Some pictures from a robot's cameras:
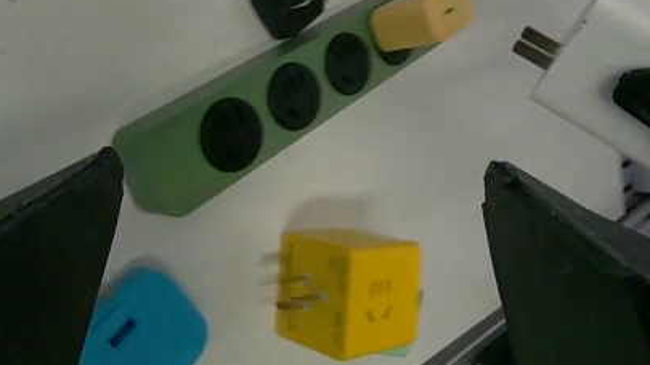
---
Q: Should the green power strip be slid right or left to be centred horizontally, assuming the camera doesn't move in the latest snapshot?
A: Right.
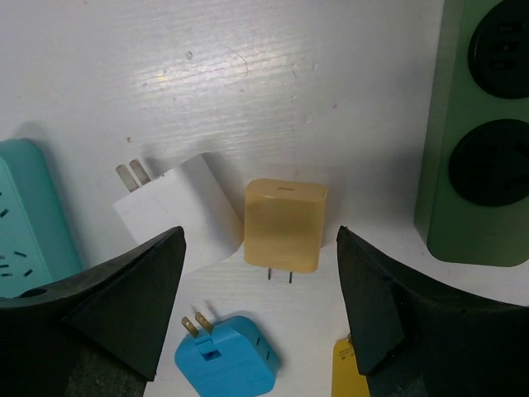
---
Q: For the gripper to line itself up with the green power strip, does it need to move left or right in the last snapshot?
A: Right.
